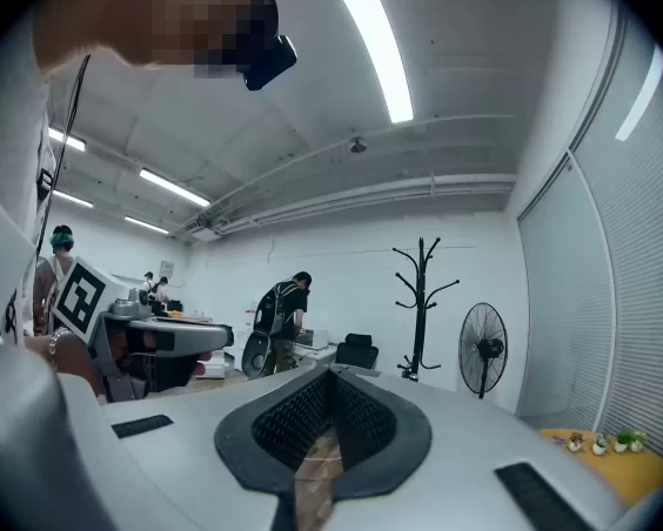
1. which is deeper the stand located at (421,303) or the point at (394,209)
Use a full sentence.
Of the stand located at (421,303) and the point at (394,209), the more remote from the camera is the point at (394,209).
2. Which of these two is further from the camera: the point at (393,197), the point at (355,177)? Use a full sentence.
Of the point at (393,197) and the point at (355,177), the one farther from the camera is the point at (355,177).
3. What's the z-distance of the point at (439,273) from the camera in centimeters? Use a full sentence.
In camera coordinates, the point at (439,273) has a depth of 198 centimetres.
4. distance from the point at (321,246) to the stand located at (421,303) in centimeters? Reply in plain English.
Straight-line distance, the point at (321,246) to the stand located at (421,303): 213 centimetres.
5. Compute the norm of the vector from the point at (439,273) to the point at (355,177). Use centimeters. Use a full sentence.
In the real scene, the point at (439,273) and the point at (355,177) are separated by 182 centimetres, point to point.
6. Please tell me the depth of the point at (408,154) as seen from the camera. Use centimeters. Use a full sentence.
The distance from the camera to the point at (408,154) is 220 centimetres.
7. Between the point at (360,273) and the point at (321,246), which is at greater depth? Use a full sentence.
In this photo, of the point at (360,273) and the point at (321,246), the more distant one is the point at (321,246).
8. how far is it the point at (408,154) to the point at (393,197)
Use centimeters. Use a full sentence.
Measured in 3D, the distance from the point at (408,154) to the point at (393,197) is 81 centimetres.
